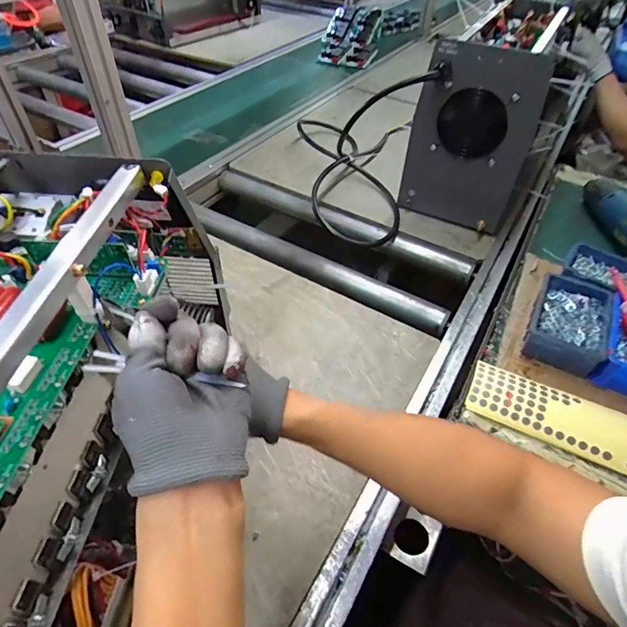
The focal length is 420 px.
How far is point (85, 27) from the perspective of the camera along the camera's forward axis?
0.591 metres

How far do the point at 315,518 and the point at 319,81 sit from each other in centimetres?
136.3

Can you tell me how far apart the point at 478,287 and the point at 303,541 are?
0.503 meters

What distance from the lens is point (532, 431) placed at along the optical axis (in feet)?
1.644

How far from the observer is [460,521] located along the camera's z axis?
1.080 ft

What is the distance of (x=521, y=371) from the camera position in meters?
0.567

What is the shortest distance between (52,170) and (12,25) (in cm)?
150.7

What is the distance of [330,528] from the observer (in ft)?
1.423

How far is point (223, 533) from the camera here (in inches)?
9.02

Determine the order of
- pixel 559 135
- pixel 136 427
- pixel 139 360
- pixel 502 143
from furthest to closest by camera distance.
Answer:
pixel 559 135 > pixel 502 143 > pixel 139 360 > pixel 136 427

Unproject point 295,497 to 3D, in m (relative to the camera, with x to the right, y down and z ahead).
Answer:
(-0.020, 0.203, 0.460)

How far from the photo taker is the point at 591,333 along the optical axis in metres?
0.571

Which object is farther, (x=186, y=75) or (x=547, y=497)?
(x=186, y=75)

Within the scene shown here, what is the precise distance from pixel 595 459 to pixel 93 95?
86.6 cm

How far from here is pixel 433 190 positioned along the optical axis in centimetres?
79.2

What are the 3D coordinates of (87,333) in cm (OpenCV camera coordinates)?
(-15.8, 1.4, 29.2)

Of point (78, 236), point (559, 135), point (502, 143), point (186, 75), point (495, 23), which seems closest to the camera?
point (78, 236)

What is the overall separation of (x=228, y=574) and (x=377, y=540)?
255 millimetres

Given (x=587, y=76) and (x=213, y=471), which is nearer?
(x=213, y=471)

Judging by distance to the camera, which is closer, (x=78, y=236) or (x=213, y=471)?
(x=213, y=471)

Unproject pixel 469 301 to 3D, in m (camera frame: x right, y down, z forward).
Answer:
(0.259, -0.019, 0.691)

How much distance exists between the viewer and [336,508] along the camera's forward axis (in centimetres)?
45.1

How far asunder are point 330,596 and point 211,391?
0.284 meters
